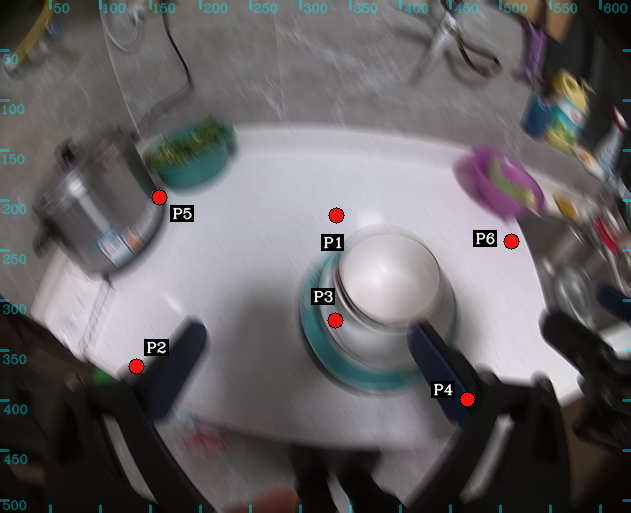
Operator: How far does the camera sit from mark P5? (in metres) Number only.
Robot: 0.414
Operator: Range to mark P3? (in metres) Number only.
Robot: 0.237
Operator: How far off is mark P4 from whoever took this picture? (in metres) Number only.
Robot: 0.055
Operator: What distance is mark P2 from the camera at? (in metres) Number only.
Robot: 0.271
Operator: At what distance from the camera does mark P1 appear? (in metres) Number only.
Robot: 0.422
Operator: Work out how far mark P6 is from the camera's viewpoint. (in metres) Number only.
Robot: 0.375
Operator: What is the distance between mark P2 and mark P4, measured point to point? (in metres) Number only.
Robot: 0.399
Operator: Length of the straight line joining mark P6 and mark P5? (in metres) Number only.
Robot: 0.728
